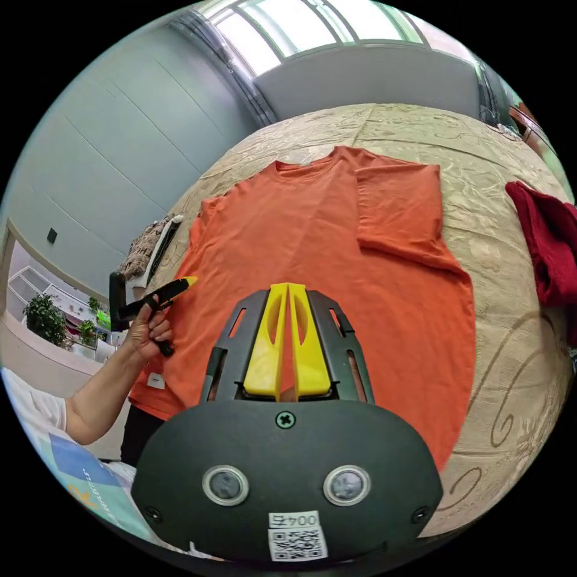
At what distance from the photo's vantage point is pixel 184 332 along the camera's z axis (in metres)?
0.356

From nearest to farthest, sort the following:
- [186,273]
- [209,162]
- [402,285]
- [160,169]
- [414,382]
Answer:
1. [414,382]
2. [402,285]
3. [186,273]
4. [160,169]
5. [209,162]

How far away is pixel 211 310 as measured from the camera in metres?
0.353

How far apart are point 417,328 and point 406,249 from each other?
126mm

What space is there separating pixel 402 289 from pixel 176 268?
677mm

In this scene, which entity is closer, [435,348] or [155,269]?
[435,348]

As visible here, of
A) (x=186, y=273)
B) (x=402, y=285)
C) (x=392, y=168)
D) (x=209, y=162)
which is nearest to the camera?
(x=402, y=285)

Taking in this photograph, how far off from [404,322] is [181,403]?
0.475 meters

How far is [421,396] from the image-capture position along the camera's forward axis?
0.149 m

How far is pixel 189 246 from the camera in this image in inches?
21.61

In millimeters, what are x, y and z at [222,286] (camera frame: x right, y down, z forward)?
(-157, -13, 371)

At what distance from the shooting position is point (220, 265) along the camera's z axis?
1.324 ft

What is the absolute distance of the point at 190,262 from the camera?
471 millimetres

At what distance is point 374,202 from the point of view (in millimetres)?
295

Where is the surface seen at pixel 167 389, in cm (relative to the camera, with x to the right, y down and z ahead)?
(-31.9, 25.7, 32.5)

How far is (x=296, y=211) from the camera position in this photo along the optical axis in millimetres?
373

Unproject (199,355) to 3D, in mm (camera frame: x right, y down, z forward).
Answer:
(-191, 134, 309)

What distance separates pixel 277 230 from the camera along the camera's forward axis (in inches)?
14.55

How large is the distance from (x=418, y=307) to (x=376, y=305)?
2.54 inches

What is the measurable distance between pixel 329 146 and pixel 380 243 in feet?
1.692

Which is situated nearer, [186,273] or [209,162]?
[186,273]

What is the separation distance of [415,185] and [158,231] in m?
1.034

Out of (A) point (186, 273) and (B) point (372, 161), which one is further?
(A) point (186, 273)
